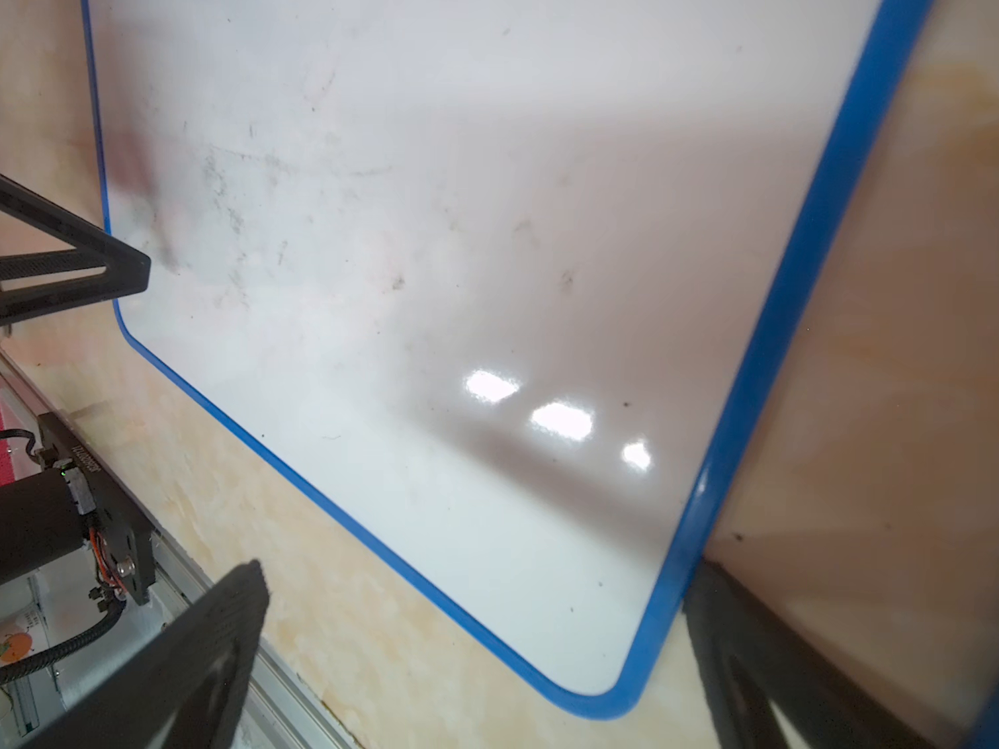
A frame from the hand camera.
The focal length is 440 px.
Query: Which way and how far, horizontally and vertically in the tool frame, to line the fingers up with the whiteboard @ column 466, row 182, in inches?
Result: Go 0.1 in left and 2.8 in up.
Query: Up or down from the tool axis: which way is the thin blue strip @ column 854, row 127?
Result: Shift up.
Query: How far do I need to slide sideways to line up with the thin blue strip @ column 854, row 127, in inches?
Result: From here, 2.3 in right.
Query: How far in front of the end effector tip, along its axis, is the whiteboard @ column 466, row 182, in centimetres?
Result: The whiteboard @ column 466, row 182: 5.0 cm.
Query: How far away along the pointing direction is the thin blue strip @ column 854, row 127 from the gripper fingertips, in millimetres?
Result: Around 14 mm forward.
